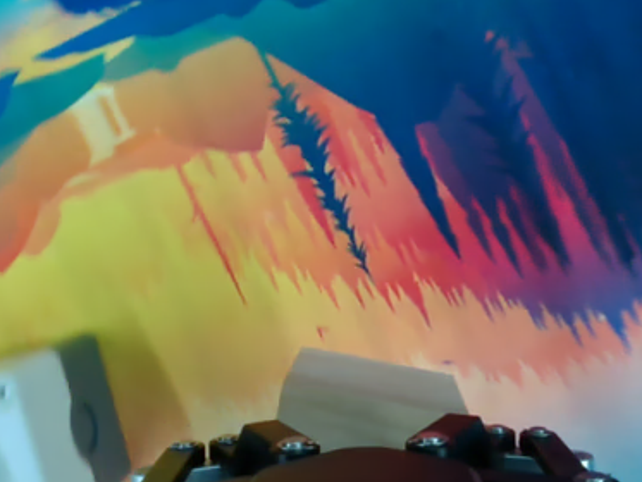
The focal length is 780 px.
(1) For this image, determine the depth of the surface at (369, 300).
Solution: 359 mm
(2) For this image, determine the depth of the surface at (229, 302).
Solution: 364 mm
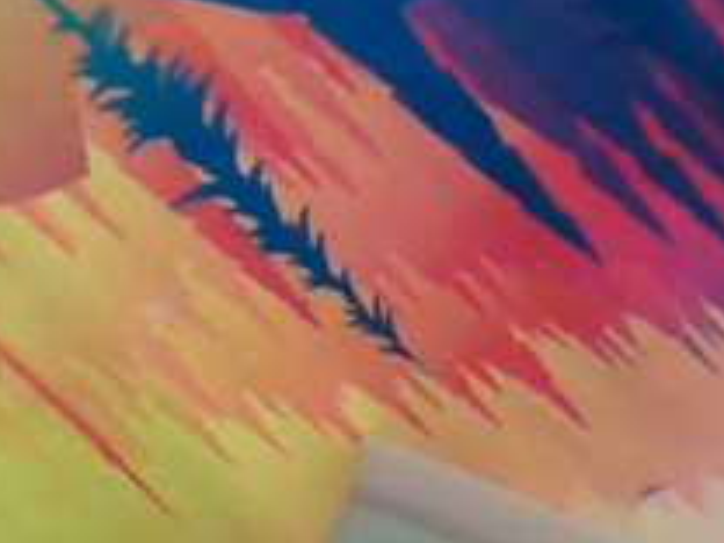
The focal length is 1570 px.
(3) For this image, determine the depth of the surface at (645, 106).
Solution: 310 mm
(4) For this image, determine the depth of the surface at (161, 381).
Solution: 322 mm
